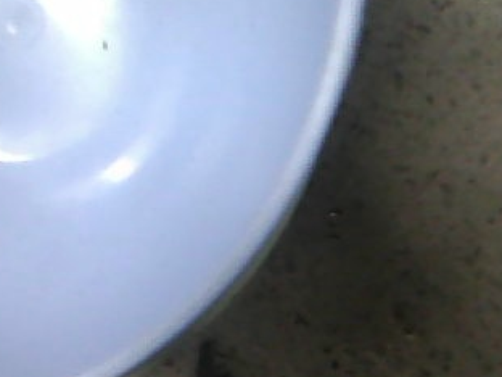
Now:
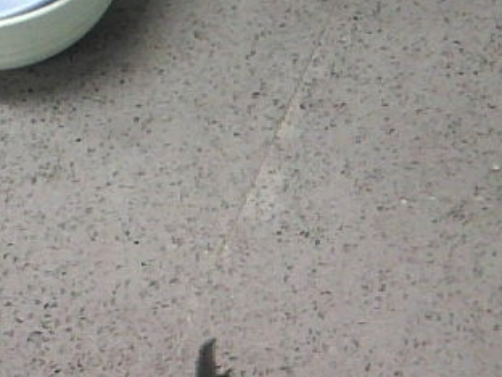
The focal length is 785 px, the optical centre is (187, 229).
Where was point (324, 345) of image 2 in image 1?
out of view
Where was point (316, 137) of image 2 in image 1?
out of view
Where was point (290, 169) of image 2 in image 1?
out of view
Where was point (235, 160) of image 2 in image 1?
out of view
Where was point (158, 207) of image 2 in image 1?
out of view
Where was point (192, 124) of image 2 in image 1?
out of view
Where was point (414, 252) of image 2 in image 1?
out of view
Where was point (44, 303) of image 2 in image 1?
out of view
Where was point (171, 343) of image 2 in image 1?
out of view
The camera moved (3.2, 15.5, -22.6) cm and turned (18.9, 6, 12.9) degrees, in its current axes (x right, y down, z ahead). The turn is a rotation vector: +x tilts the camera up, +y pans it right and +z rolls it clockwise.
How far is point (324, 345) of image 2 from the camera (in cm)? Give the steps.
In image 1: out of view, so can't triangulate
Depth ≈ 29.7 cm
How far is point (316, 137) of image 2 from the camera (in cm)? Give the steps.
In image 1: out of view, so can't triangulate
Depth ≈ 34.2 cm
